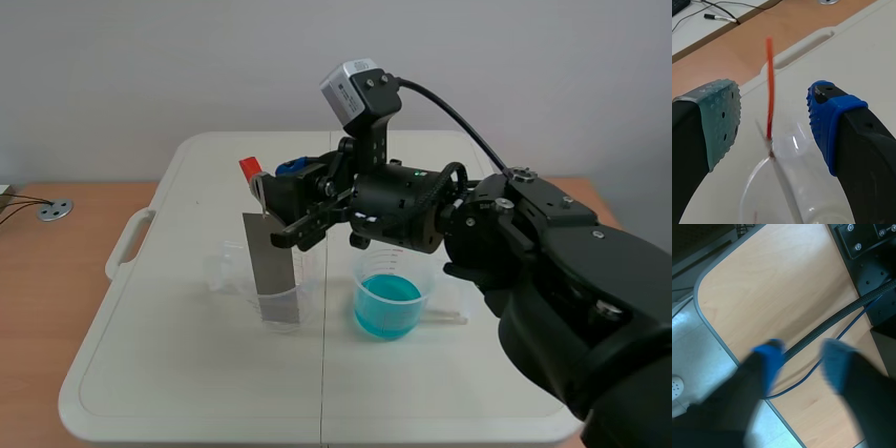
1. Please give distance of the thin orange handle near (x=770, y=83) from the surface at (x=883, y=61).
~151mm
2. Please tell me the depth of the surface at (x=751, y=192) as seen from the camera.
~236mm
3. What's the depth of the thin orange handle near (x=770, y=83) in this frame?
~388mm
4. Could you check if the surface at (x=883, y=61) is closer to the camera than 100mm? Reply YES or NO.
NO
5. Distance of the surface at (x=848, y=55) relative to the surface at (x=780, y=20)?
~516mm
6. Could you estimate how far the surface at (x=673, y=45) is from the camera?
~901mm
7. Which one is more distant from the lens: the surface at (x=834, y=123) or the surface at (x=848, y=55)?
the surface at (x=848, y=55)
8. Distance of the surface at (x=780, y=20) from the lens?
~850mm
